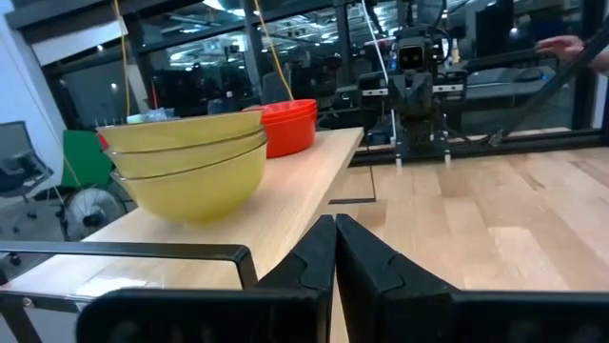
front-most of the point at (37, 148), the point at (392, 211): point at (392, 211)
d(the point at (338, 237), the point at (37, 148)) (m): 4.753
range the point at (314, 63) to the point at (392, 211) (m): 2.842
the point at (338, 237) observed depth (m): 0.086
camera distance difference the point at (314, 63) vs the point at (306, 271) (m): 3.039
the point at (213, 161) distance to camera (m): 0.202
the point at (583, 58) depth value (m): 0.557
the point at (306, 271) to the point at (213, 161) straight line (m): 0.154
